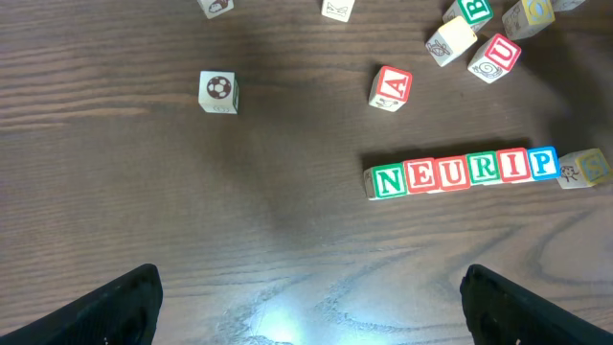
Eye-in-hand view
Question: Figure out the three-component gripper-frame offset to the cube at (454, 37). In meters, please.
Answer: right: 0.138 m, up: 0.058 m and forward: 0.251 m

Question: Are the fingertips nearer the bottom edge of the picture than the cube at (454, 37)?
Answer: yes

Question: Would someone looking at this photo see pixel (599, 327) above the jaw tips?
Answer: no

